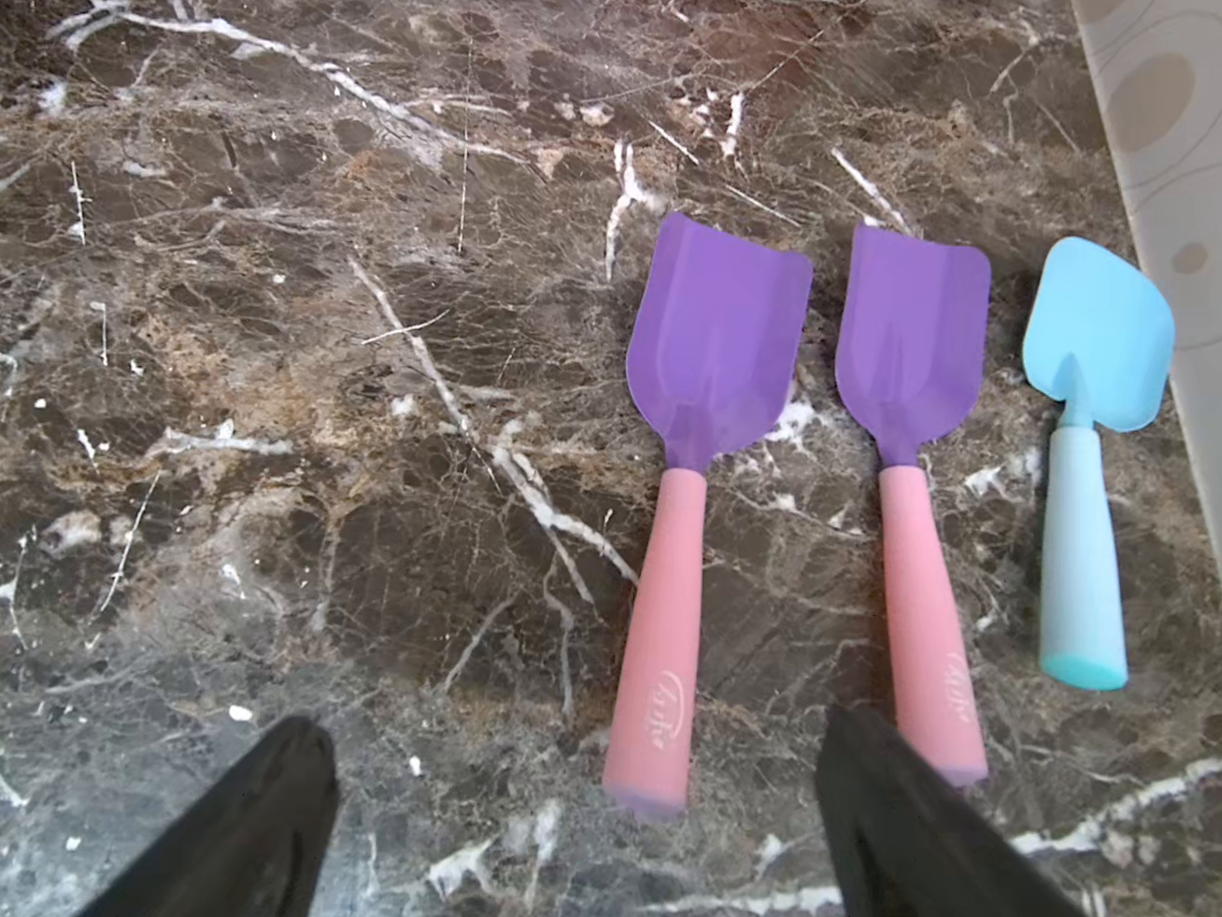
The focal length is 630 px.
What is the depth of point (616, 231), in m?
0.282
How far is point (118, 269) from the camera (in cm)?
23.4
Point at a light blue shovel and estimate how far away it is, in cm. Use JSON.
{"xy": [1101, 321], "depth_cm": 29.6}
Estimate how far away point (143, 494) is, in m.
0.211
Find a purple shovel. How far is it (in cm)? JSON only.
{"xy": [721, 316], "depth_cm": 25.6}
